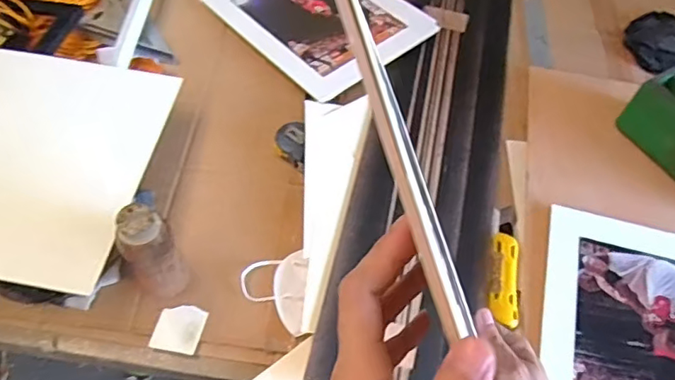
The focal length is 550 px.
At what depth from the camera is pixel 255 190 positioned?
0.818m

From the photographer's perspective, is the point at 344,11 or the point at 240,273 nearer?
the point at 344,11

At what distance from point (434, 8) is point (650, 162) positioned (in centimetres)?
44.4

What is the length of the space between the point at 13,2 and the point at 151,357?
24.75 inches

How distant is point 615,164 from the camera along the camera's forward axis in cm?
82.8

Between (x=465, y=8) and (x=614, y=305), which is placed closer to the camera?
(x=614, y=305)

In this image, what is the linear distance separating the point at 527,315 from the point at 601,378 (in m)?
0.107

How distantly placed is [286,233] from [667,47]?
0.729 metres

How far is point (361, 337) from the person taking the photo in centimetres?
25.1

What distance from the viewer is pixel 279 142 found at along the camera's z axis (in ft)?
2.696

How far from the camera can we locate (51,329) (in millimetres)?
685

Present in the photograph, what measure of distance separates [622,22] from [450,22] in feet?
1.040

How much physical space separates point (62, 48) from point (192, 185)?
34.6 cm

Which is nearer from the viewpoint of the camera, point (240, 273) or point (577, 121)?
point (240, 273)

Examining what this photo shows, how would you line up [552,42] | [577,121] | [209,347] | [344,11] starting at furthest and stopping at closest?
1. [552,42]
2. [577,121]
3. [209,347]
4. [344,11]

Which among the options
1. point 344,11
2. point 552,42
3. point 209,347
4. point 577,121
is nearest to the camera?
point 344,11

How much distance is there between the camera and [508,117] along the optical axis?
0.879m

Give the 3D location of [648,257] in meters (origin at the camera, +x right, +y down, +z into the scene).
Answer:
(0.409, 0.090, 0.732)

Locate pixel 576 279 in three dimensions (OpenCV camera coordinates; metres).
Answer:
(0.305, 0.115, 0.709)

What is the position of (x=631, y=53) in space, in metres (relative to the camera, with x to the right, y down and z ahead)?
(0.503, -0.233, 0.966)

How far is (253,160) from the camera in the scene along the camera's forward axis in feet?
2.770

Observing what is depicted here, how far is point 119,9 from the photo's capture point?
3.272 feet

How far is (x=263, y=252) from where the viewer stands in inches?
29.81
